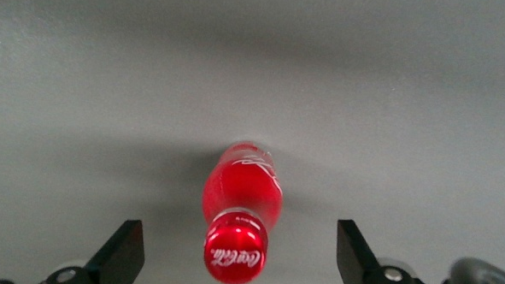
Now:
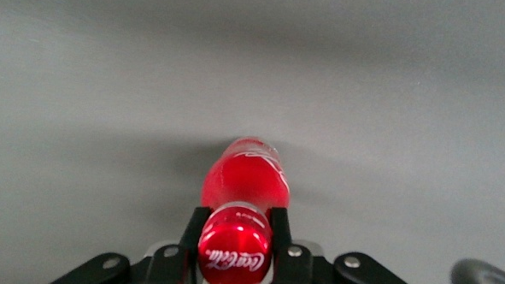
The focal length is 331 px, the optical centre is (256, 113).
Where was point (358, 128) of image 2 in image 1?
[333, 134]
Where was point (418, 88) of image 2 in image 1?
[393, 94]
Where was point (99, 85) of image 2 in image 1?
[68, 89]
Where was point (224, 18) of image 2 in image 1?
[197, 22]
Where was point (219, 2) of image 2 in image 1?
[192, 5]
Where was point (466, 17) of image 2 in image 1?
[439, 24]
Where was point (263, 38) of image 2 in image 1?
[237, 42]
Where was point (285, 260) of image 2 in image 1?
on the gripper
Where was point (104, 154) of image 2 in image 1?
[72, 160]
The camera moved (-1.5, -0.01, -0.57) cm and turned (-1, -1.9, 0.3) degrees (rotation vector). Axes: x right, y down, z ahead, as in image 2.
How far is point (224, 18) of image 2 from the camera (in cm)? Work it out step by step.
Same point in image 1: (197, 22)
Lens distortion: small
With the camera's turn undone = (197, 22) rotated by (1, 1.9, -0.3) degrees = (208, 17)
Parallax in x = 208 - 224 = -16 px
Pixels from centre = 208 - 256 = -48 px
Depth = (focal length * move right - pixels from centre * move ahead) / parallax = (331 * (-1.5) - (-48) * (-0.57)) / (-16) = (-496.5 - 27.36) / (-16) = -523.86 / (-16) = 32.7 cm
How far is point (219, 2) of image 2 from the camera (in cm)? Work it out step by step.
Same point in image 1: (192, 5)
Lens distortion: small
With the camera's turn undone = (192, 5) rotated by (1, 1.9, -0.3) degrees = (202, 0)
Parallax in x = 202 - 219 = -17 px
Pixels from centre = 202 - 256 = -54 px
Depth = (focal length * move right - pixels from centre * move ahead) / parallax = (331 * (-1.5) - (-54) * (-0.57)) / (-17) = (-496.5 - 30.78) / (-17) = -527.28 / (-17) = 31.0 cm
